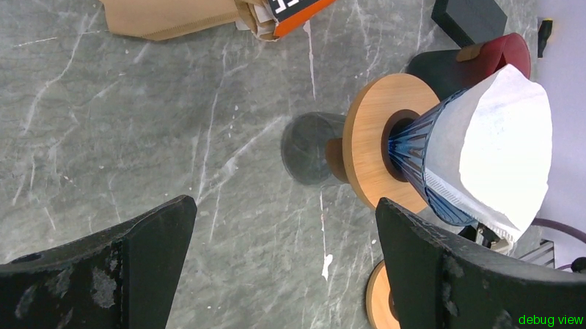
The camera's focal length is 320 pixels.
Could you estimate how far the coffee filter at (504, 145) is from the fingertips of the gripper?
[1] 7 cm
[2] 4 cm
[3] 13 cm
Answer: [3]
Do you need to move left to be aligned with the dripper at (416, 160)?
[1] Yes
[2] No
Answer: [2]
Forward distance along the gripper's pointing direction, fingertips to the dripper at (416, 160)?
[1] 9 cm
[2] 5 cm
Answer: [2]
